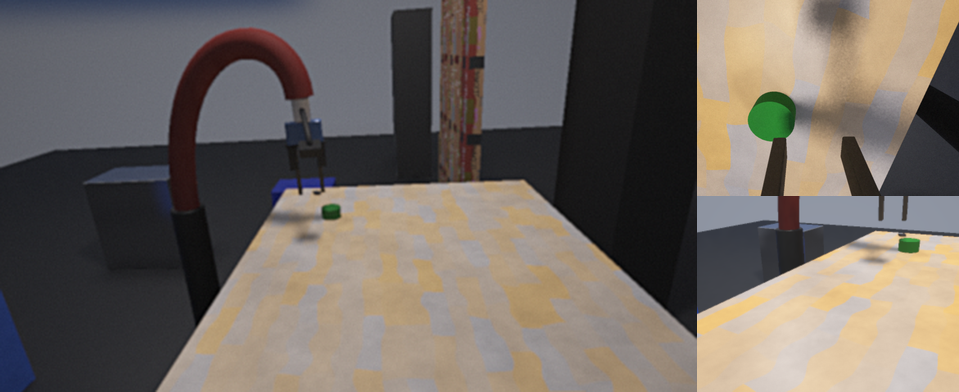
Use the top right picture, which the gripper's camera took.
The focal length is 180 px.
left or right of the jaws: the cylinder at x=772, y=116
left
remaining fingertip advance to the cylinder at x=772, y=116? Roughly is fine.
5 cm
